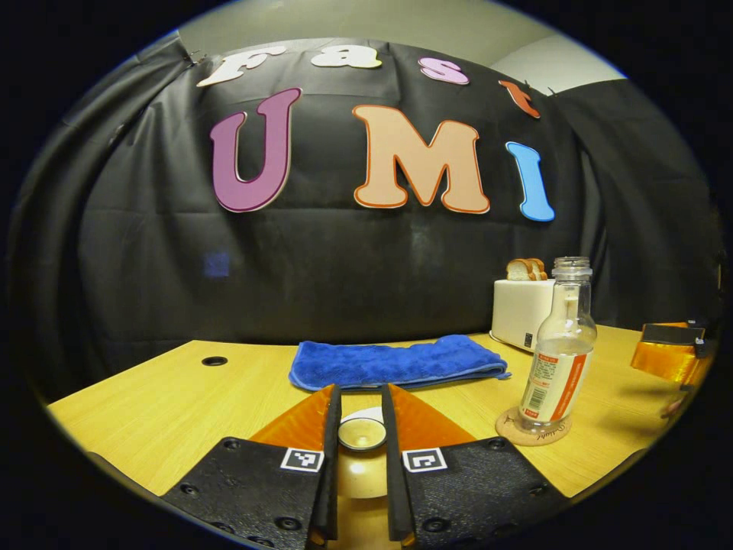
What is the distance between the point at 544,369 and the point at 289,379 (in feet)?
1.050

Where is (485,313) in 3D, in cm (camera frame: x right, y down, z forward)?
(29.8, 10.7, 55.1)

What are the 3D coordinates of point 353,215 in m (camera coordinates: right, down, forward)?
(-0.028, -0.141, 0.497)

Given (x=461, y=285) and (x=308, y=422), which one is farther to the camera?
(x=461, y=285)

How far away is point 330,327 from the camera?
0.518m

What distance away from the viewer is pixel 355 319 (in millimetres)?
521

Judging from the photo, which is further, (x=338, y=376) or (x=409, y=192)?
(x=409, y=192)

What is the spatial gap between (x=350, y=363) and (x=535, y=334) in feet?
1.130

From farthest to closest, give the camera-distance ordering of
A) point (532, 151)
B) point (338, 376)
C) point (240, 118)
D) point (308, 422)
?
point (532, 151) → point (240, 118) → point (338, 376) → point (308, 422)

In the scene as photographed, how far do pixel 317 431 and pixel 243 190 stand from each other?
1.698 ft

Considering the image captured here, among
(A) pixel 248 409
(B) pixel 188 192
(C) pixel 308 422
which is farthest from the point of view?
(B) pixel 188 192

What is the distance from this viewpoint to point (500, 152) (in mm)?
540

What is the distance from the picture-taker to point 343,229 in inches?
19.61

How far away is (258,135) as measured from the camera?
418 mm

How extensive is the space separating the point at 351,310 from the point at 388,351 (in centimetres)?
15.2

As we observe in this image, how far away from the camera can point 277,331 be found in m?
0.508

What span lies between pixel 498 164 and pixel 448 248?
330mm

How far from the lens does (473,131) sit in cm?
52.2

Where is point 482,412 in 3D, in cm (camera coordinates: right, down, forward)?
(13.7, 18.0, 22.0)

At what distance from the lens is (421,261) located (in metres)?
0.523

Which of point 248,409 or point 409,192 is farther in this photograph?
point 409,192

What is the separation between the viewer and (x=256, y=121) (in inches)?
16.08

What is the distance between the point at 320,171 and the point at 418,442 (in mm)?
538
